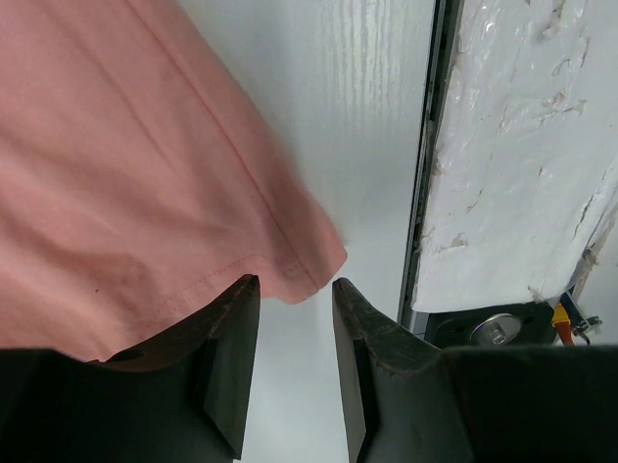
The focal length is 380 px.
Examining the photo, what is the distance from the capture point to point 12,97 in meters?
0.115

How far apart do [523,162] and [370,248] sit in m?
0.072

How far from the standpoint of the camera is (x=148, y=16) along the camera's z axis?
10.8 cm

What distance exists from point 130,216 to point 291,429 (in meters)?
0.208

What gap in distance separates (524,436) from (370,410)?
0.121 feet

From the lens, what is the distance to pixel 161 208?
0.471 feet

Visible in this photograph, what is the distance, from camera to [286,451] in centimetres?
29.8

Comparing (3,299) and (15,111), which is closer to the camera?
(15,111)

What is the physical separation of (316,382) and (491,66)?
19.6 centimetres

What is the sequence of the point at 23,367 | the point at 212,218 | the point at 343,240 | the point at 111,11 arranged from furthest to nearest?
the point at 343,240 → the point at 212,218 → the point at 111,11 → the point at 23,367

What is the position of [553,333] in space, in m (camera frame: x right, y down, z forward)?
(0.148, 0.062, 0.228)

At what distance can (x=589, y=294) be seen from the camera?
22.5 centimetres

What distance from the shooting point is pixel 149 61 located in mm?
115

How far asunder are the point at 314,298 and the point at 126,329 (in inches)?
3.38

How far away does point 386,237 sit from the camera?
173mm

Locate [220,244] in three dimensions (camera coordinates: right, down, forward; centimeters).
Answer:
(-3.6, 0.5, 15.7)

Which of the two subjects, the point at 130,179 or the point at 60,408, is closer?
the point at 60,408

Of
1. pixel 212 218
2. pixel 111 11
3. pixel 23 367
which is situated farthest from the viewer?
pixel 212 218

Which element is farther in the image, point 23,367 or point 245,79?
point 245,79

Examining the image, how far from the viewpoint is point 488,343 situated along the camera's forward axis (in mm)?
230

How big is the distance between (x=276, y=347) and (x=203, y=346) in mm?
139

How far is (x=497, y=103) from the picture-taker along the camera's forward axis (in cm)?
13.7

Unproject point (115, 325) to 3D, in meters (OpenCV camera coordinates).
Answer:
(-0.080, 0.039, 0.156)
